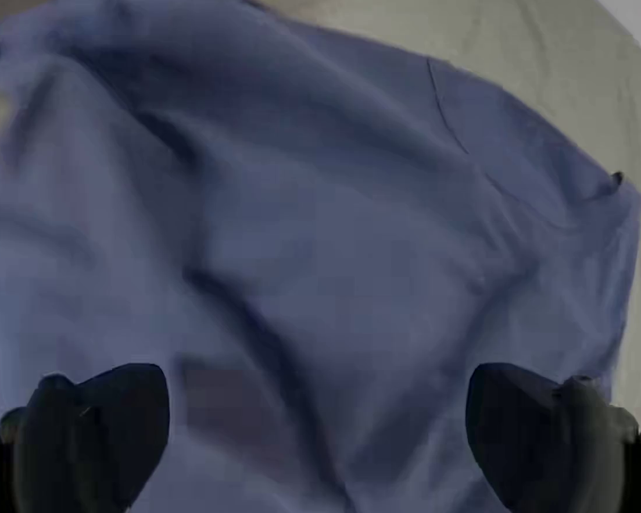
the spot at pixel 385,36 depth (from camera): 170 mm
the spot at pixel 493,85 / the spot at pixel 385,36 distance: 79 mm
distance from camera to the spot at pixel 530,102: 183 mm
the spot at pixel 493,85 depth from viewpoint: 179 mm
